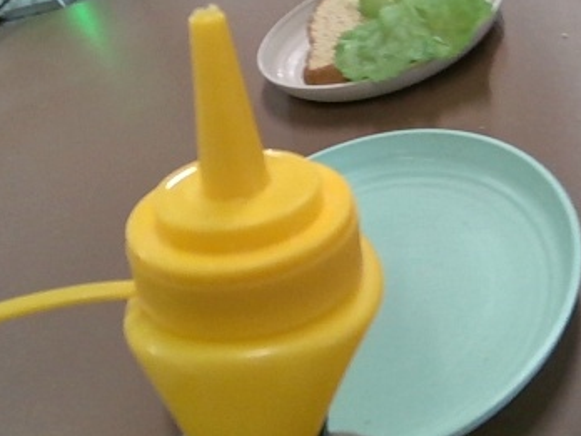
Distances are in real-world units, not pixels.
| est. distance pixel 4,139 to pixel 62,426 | 41 cm |
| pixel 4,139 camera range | 65 cm |
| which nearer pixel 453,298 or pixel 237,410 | pixel 237,410 |
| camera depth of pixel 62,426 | 33 cm |
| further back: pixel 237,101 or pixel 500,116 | pixel 500,116 |
